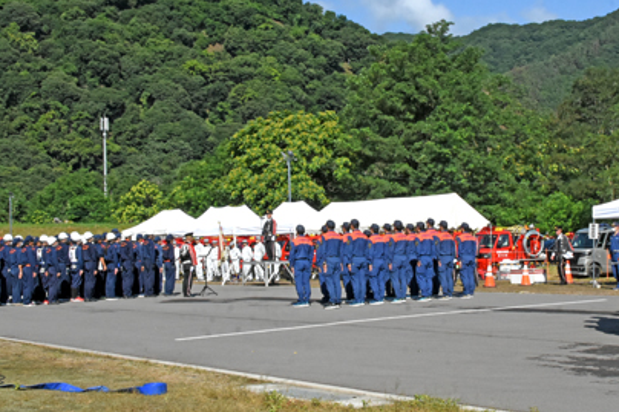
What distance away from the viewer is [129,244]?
28592mm

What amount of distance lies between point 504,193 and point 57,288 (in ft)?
113

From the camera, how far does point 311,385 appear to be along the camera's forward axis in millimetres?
10432

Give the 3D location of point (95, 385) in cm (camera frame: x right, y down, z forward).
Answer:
(-254, 213, 1081)

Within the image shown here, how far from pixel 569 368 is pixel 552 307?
9.28 metres

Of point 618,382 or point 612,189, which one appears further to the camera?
point 612,189

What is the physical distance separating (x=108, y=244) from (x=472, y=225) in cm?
1461

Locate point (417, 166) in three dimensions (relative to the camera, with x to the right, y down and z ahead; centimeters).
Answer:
(672, -248, 5564)

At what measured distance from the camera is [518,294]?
80.6ft

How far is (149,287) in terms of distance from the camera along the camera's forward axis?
97.4 ft

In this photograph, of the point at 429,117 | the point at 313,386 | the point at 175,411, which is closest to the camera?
the point at 175,411

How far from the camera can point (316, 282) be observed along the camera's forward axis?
34880mm

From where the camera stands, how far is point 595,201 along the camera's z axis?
61.2 meters

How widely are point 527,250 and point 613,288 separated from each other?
10675 millimetres

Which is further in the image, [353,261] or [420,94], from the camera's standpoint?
[420,94]

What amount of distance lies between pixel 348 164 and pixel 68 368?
161 ft

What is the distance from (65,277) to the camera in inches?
1091

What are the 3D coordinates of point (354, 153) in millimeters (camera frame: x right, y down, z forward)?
(3073, -3535, 60858)

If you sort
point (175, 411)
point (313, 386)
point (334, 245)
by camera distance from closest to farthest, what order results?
1. point (175, 411)
2. point (313, 386)
3. point (334, 245)

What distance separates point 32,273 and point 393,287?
11053 millimetres

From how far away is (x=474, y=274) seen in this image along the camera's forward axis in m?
23.9

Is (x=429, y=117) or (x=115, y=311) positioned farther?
(x=429, y=117)

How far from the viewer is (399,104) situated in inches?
2233
